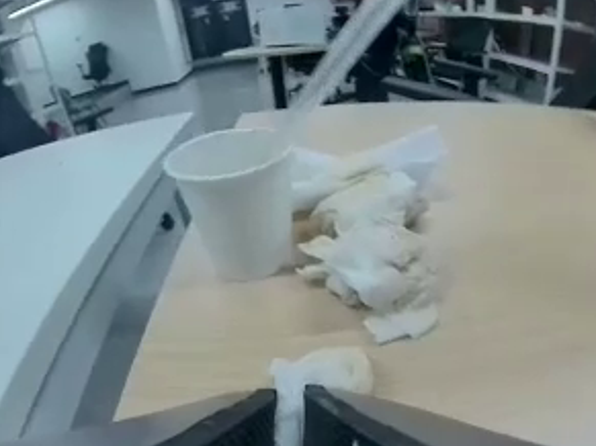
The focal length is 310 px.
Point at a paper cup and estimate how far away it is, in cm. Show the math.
Location: (207, 162)
Opposite edges: (226, 132), (230, 279)
Apparent span = sqrt((230 - 226)^2 + (279 - 132)^2) = 147 px
Actual span ≈ 8.9 cm
Distance from the camera = focal length * actual span / apparent span = 310 * 8.9 / 147 = 18.8 cm
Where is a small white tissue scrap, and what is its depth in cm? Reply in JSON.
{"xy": [353, 373], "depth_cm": 12.2}
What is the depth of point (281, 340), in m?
0.151
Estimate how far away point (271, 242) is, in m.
0.173
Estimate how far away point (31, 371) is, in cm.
14.7
